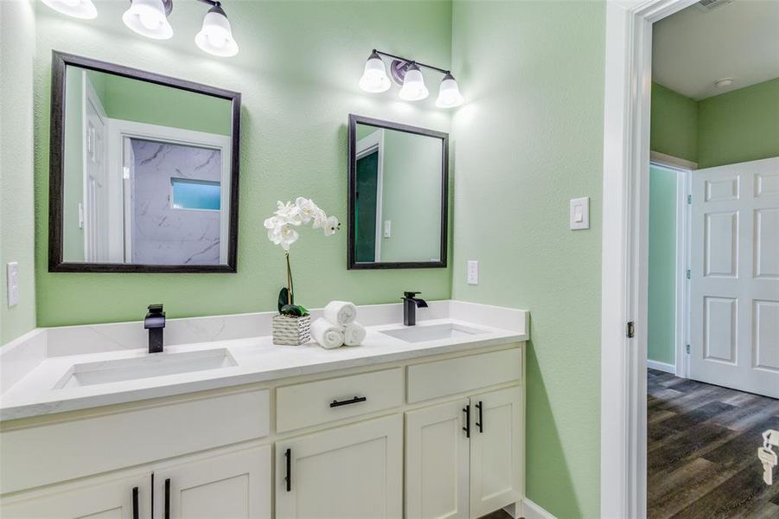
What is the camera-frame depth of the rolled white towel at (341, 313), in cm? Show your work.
Opposite edges: (322, 314), (357, 314)
Actual size parallel to the image plane ≈ 13.2 cm
Size in pixels = 357 - 322 = 35 px
Focal length ≈ 390 px
Depth = focal length * actual size / size in pixels = 390 * 13.2 / 35 = 147.1 cm
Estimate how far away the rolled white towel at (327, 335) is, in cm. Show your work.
Opposite edges: (310, 333), (342, 333)
Actual size parallel to the image plane ≈ 12.0 cm
Size in pixels = 342 - 310 = 32 px
Depth = focal length * actual size / size in pixels = 390 * 12.0 / 32 = 146.2 cm
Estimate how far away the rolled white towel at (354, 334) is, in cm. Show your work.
Opposite edges: (354, 321), (354, 346)
Actual size parallel to the image plane ≈ 9.7 cm
Size in pixels = 346 - 321 = 25 px
Depth = focal length * actual size / size in pixels = 390 * 9.7 / 25 = 151.3 cm
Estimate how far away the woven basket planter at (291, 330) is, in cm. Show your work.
Opposite edges: (271, 330), (310, 330)
Actual size parallel to the image plane ≈ 15.4 cm
Size in pixels = 310 - 271 = 39 px
Depth = focal length * actual size / size in pixels = 390 * 15.4 / 39 = 154.0 cm
